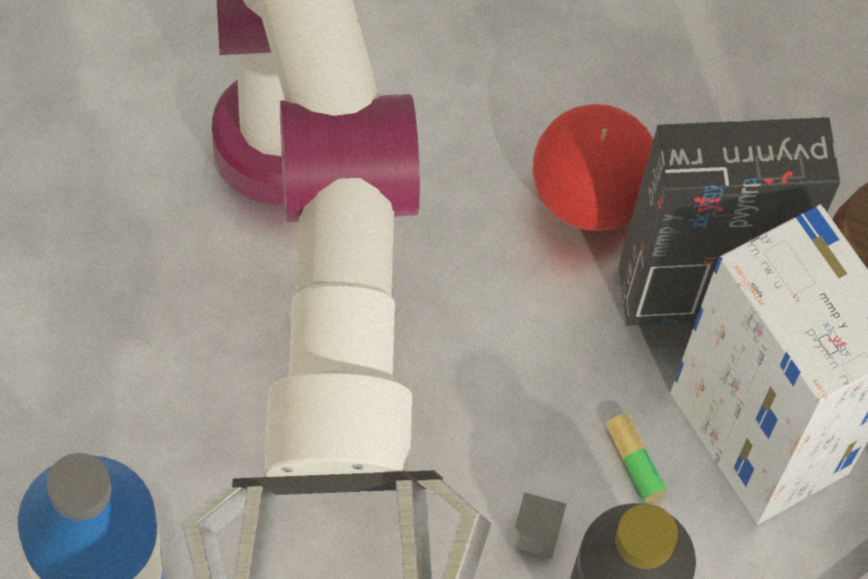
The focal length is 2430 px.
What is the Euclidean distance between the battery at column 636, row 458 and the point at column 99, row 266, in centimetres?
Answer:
~33 cm
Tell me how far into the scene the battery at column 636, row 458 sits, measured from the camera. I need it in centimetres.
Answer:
~136 cm
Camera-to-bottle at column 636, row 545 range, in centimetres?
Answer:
~121 cm
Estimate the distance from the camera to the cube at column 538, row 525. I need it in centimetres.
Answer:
~133 cm
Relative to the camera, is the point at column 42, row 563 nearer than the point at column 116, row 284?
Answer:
yes
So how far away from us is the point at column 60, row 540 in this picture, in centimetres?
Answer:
~119 cm
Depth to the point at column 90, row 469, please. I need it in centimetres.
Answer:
~117 cm
